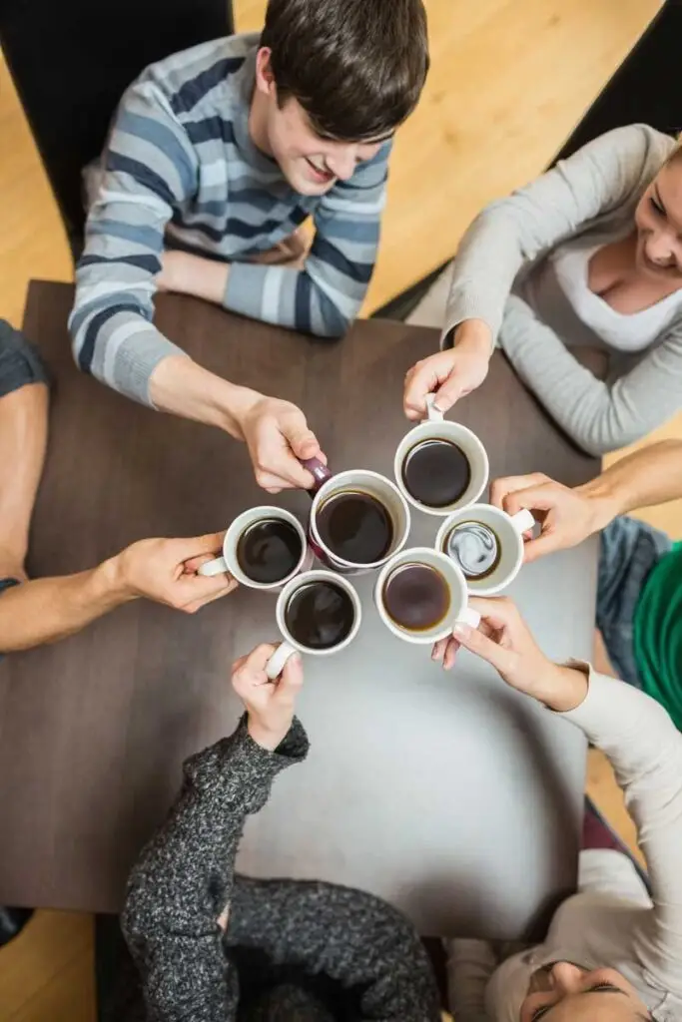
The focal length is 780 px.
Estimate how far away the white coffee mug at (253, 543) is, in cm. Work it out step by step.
Endpoints: (199, 568), (302, 568)
Real span ≈ 10.7 cm
Span in the image = 302 - 199 = 103 px
Distance = focal length · real span / span in the image = 780 · 10.7 / 103 = 81.0 cm
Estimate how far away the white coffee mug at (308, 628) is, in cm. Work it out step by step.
Endpoints: (345, 579), (270, 679)
Real span ≈ 12.7 cm
Span in the image = √((345 - 270)² + (679 - 579)²) = 125 px
Distance = focal length · real span / span in the image = 780 · 12.7 / 125 = 79.2 cm
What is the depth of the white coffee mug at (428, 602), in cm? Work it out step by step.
Endpoints: (422, 547), (422, 645)
Real span ≈ 9.8 cm
Span in the image = 645 - 547 = 98 px
Distance = focal length · real span / span in the image = 780 · 9.8 / 98 = 78.0 cm
